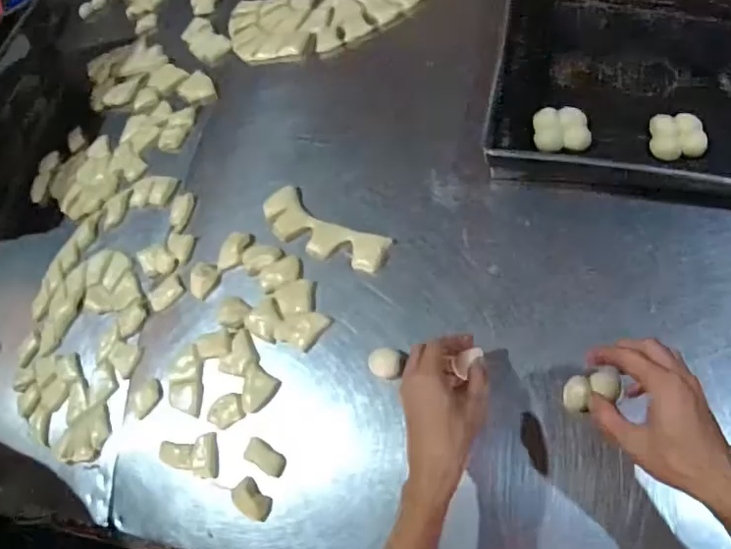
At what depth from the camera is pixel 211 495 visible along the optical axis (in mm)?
629

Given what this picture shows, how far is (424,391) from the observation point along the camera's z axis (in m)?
0.509

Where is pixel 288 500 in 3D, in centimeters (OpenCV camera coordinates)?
(-8.9, 23.1, 60.3)

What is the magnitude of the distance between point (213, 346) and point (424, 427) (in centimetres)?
30.7

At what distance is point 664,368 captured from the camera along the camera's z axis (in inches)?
15.63

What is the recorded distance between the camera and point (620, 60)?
0.692m

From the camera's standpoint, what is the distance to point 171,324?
73.1cm

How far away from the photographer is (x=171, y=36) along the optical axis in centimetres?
96.5

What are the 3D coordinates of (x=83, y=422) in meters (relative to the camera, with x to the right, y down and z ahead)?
(-0.377, 0.168, 0.713)

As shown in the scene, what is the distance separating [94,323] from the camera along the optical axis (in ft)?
2.518

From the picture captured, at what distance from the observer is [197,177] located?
31.86 inches

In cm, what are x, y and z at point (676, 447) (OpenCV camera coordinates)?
(21.4, 11.7, 36.6)

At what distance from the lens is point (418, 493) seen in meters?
0.459

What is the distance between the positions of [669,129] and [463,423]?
1.361ft
